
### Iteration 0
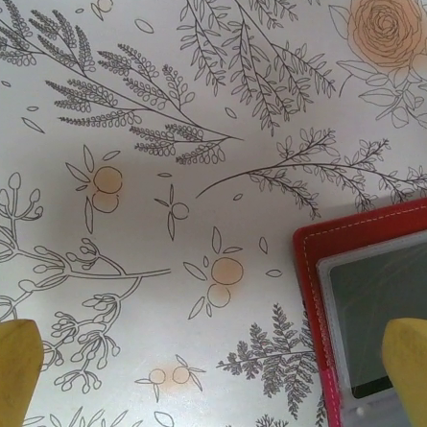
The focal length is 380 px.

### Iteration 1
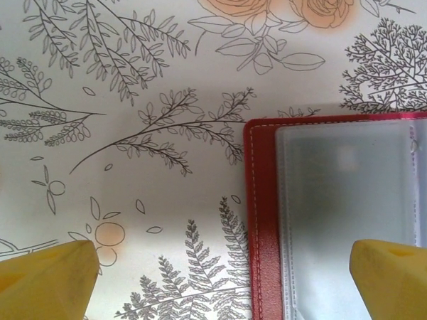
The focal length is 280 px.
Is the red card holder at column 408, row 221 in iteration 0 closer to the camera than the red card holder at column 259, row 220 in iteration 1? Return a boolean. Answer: False
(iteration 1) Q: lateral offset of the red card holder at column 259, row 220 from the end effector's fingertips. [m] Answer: Right by 0.012 meters.
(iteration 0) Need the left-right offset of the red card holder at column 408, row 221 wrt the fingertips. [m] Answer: Right by 0.077 meters.
